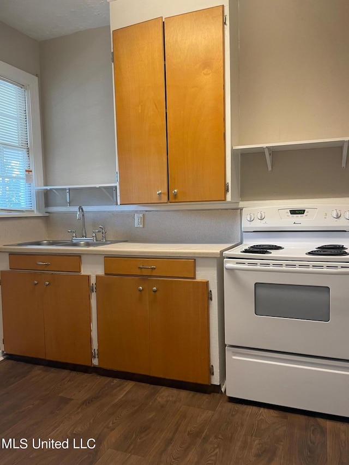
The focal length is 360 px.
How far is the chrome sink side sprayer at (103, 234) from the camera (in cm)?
292.8
